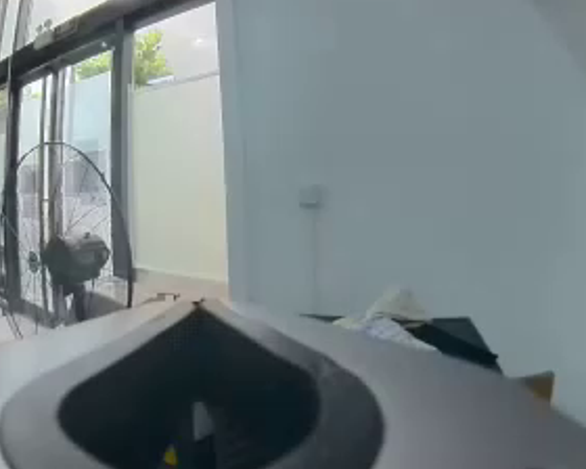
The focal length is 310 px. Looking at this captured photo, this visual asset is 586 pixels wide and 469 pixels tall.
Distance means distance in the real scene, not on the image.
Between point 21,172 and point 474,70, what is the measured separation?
3.277 meters

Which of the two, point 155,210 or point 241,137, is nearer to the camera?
point 241,137

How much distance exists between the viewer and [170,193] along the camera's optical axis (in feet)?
5.937

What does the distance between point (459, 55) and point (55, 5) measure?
320.4 cm

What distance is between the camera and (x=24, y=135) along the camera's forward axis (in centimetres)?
207.7

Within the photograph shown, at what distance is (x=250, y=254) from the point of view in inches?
55.48

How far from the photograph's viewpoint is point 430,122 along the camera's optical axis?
1.148 meters

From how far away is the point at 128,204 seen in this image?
189.3 centimetres

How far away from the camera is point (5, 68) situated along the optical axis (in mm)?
1955

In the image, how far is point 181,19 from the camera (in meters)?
1.607

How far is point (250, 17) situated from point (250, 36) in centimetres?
9.7

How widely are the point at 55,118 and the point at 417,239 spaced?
2.622 meters

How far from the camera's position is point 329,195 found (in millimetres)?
1286

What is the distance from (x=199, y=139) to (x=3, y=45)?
2941 millimetres

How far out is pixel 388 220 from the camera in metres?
1.248

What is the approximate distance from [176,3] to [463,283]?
2138 millimetres

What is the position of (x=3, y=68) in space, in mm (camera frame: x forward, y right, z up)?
(1965, -2857, 1544)

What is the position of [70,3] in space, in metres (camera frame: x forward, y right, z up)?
(1.762, -1.862, 1.958)

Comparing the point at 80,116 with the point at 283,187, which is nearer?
the point at 283,187

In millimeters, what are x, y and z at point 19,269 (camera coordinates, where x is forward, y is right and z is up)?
(2289, -2454, -484)
